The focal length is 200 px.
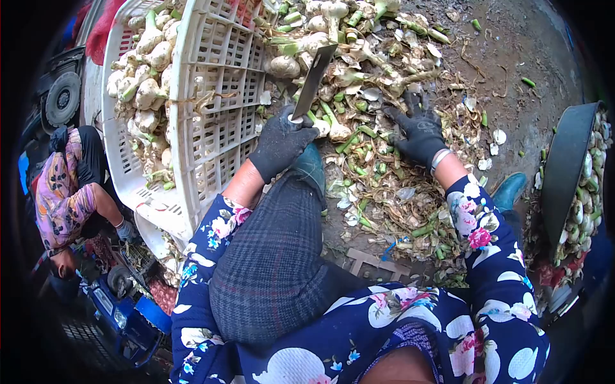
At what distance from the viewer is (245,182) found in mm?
266

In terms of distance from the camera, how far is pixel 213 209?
263 millimetres

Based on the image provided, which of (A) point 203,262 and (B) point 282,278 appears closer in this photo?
(B) point 282,278

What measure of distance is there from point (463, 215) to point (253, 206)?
338 millimetres

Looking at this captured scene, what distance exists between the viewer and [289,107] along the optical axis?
0.919 feet

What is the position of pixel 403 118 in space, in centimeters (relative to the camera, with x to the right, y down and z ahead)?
(16.3, -14.9, 34.3)

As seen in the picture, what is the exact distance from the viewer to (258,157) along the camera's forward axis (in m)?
0.273

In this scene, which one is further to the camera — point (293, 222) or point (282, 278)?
point (293, 222)

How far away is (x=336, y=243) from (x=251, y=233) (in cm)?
42.5

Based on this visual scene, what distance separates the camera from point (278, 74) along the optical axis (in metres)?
0.349

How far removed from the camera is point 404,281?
0.667m

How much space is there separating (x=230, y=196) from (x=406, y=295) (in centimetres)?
27.8

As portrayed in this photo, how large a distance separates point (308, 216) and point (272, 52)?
0.346 metres

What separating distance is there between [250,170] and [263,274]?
5.98 inches

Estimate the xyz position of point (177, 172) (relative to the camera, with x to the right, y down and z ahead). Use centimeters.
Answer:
(-20.3, -3.0, 22.3)

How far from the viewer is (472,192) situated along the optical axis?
0.247 metres

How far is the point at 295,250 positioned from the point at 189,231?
201 mm

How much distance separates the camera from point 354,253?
1.984 ft

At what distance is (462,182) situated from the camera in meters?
0.263

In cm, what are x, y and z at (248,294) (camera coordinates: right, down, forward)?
(-6.8, 9.4, 15.7)
